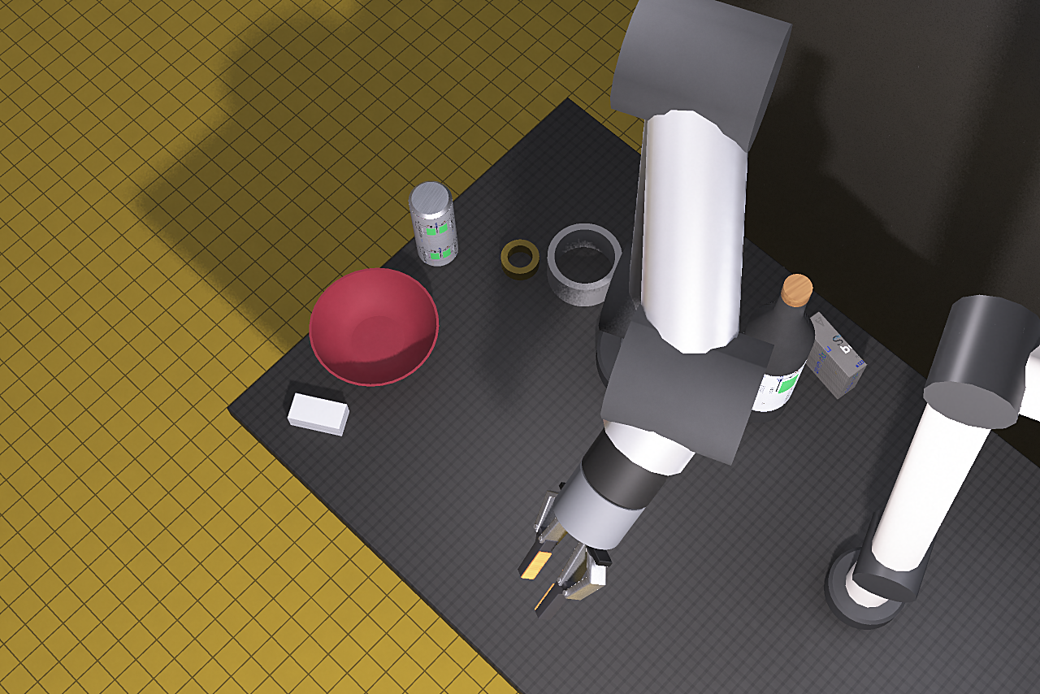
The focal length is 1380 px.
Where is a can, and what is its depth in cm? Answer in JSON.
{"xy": [434, 223], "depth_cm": 166.1}
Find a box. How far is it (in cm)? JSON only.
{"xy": [318, 414], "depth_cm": 166.4}
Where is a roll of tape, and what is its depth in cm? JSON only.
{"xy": [520, 271], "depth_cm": 174.5}
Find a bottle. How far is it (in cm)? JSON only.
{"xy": [789, 343], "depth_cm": 148.7}
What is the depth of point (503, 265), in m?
1.750
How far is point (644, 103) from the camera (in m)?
1.085
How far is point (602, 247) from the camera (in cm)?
176.1
